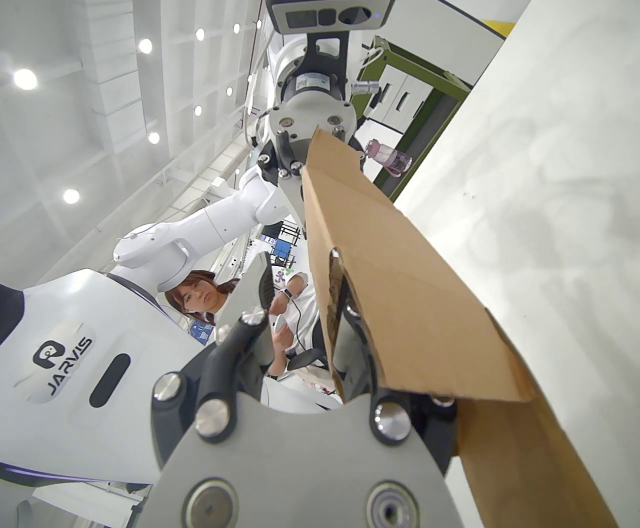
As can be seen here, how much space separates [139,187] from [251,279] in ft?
18.45

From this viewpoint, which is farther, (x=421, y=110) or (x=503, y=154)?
(x=421, y=110)

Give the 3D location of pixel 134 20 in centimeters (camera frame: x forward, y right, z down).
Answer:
(344.7, -290.7, -362.2)

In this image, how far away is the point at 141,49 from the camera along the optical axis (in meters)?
3.63

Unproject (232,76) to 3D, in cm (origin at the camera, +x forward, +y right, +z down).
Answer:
(536.0, -193.6, -394.8)

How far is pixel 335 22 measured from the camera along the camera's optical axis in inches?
5.12

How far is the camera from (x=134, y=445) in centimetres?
29.1

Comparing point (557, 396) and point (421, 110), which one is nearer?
point (557, 396)

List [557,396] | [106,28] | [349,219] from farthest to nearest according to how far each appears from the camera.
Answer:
[106,28] → [557,396] → [349,219]

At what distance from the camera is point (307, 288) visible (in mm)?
1038

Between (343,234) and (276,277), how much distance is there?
39.47 inches

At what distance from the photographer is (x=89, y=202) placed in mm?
3809

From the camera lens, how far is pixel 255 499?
0.04 meters

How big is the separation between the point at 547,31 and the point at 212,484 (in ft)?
1.66

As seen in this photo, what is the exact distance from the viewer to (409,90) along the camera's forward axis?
1216 mm

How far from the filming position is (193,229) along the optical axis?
476mm

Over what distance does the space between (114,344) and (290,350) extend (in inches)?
27.44
